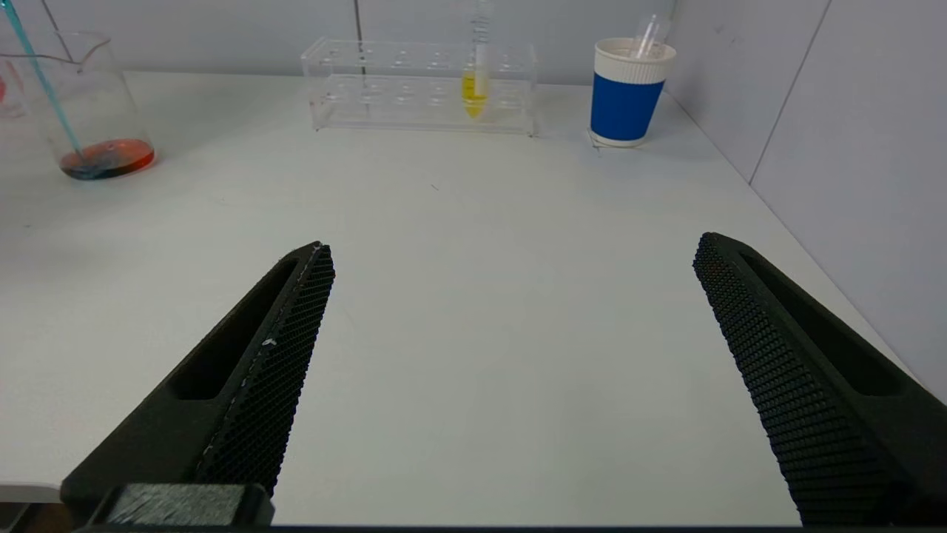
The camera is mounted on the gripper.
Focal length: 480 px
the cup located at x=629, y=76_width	6.4 centimetres
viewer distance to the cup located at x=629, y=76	45.0 centimetres
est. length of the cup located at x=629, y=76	10.8 centimetres
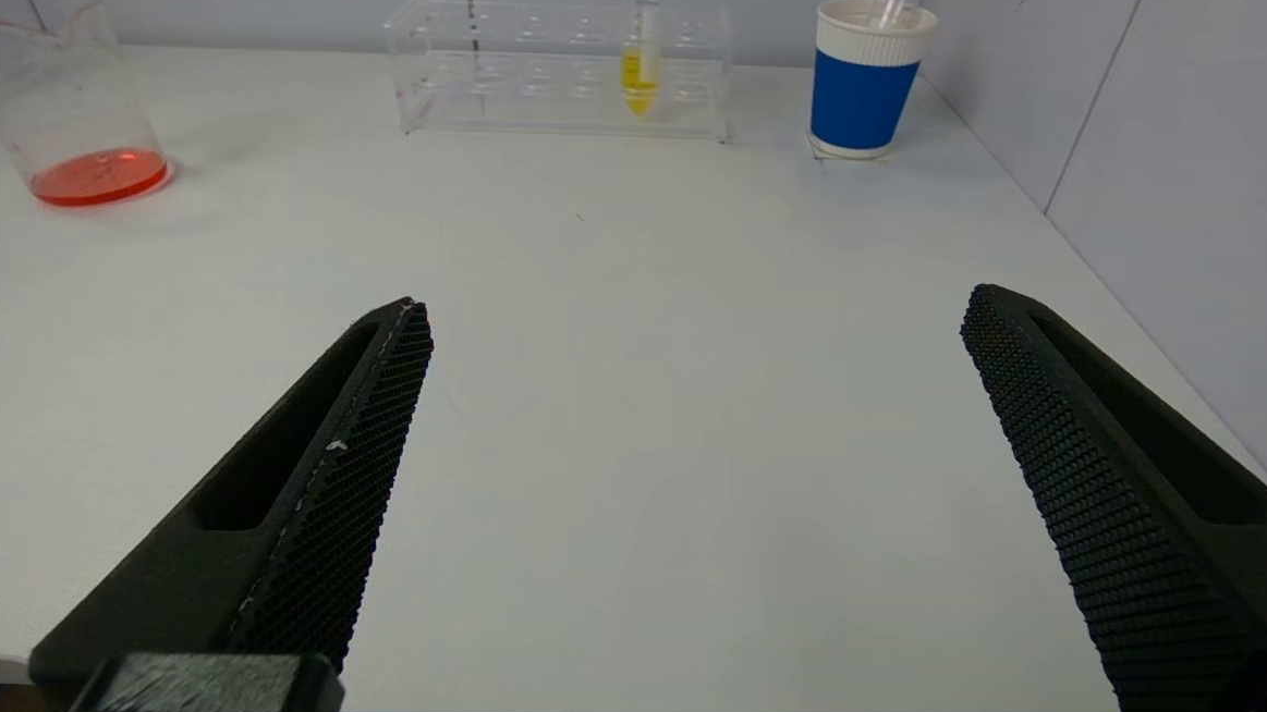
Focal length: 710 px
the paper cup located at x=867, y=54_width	6.4 centimetres
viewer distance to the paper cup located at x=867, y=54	44.9 centimetres
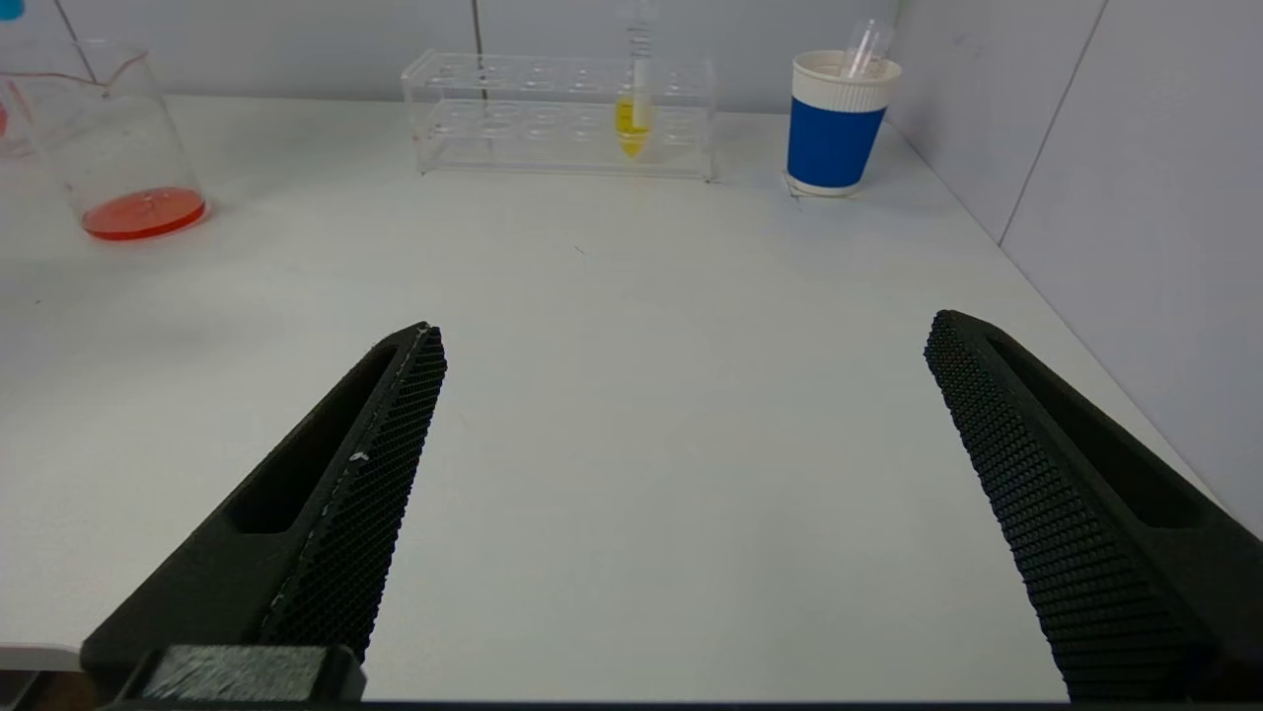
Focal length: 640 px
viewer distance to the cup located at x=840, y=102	45.0 centimetres
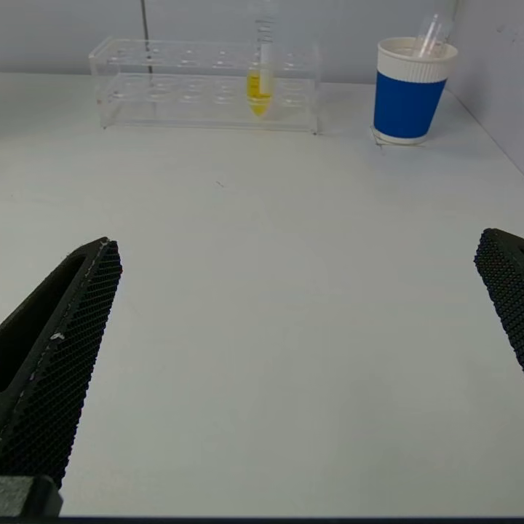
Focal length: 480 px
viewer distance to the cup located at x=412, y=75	45.0 centimetres
